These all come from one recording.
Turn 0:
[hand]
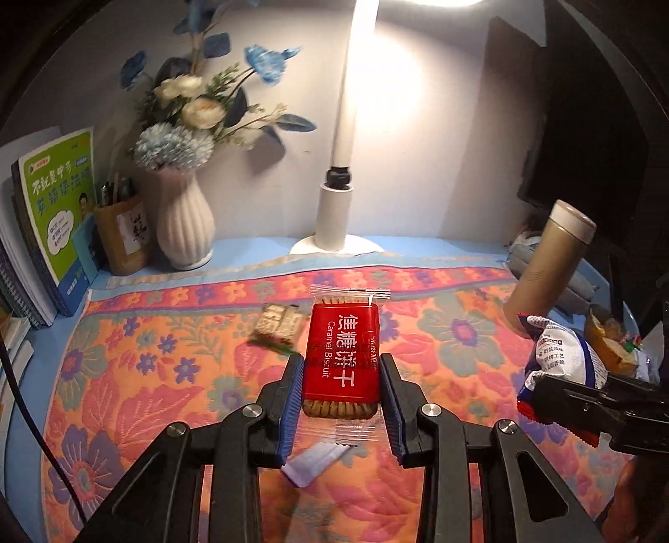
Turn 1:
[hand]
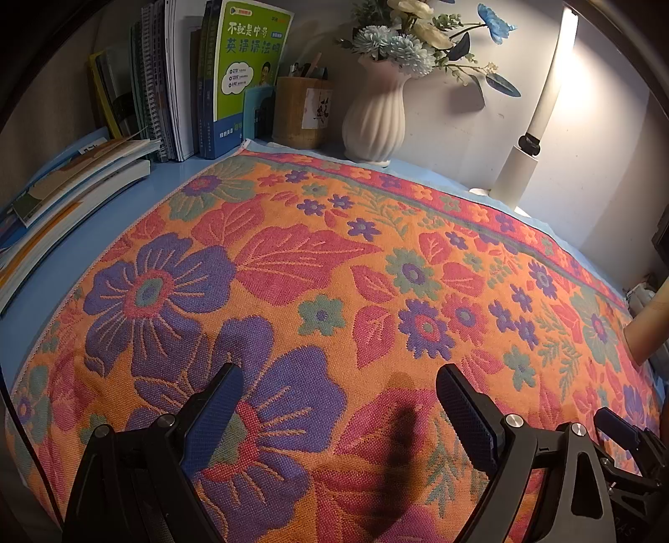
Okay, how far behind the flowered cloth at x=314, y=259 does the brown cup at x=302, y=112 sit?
139 millimetres
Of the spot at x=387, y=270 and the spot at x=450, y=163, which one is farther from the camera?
the spot at x=450, y=163
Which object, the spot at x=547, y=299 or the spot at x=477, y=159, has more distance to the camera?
the spot at x=477, y=159
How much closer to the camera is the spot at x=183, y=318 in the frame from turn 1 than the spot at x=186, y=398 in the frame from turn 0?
67 millimetres
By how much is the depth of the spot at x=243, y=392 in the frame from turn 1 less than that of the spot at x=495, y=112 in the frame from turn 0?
233 millimetres
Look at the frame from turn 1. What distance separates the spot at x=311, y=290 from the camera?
160 millimetres
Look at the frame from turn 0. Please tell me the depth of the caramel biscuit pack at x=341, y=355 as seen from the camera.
118 millimetres
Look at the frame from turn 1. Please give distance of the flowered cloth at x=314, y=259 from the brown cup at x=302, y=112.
289 millimetres
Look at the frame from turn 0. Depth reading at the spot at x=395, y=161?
401 millimetres
